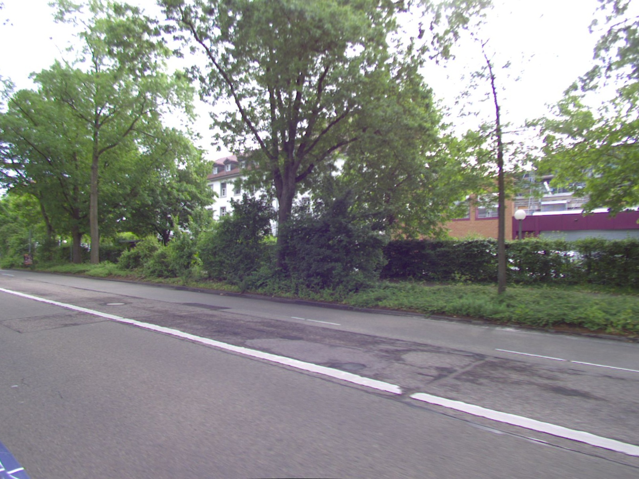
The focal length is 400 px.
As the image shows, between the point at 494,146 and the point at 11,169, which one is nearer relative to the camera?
the point at 494,146

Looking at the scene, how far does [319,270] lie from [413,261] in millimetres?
8916

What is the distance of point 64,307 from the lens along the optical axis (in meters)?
9.07

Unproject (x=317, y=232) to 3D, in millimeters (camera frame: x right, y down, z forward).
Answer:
(-82, -244, 14142)

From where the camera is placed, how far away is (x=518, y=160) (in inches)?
471

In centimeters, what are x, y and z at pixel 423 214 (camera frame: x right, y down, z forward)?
(537, -125, 2087)

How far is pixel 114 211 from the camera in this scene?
103ft

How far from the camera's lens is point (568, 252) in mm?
17021

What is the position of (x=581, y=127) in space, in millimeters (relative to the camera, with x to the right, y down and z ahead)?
(5966, -2481, 9405)

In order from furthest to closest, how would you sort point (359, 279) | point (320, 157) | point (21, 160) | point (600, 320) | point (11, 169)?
point (11, 169) → point (21, 160) → point (320, 157) → point (359, 279) → point (600, 320)

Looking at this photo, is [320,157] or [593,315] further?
[320,157]

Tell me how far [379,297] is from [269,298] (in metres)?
3.96

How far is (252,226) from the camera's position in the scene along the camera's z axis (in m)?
16.3

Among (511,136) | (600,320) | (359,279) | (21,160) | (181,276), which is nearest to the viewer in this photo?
(600,320)

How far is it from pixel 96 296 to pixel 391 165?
13490mm

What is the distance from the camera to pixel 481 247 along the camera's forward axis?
714 inches

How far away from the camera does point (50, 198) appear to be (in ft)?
92.7

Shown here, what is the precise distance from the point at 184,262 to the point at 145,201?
723 inches

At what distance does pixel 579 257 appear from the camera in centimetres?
1699

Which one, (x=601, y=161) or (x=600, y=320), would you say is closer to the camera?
(x=600, y=320)

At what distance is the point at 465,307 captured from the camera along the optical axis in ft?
32.4

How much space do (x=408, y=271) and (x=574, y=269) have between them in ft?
23.2

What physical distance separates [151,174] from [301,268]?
22.4m
